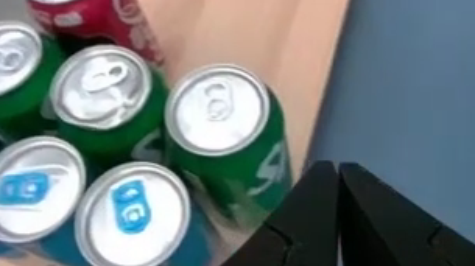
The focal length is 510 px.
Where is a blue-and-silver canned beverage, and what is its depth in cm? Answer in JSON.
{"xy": [31, 179], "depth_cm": 24.2}
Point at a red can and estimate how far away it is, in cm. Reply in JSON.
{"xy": [84, 7], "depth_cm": 31.8}
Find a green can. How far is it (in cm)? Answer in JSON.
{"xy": [5, 61], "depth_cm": 29.2}
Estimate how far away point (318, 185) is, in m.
0.09
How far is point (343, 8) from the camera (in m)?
0.46
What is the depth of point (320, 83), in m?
0.42
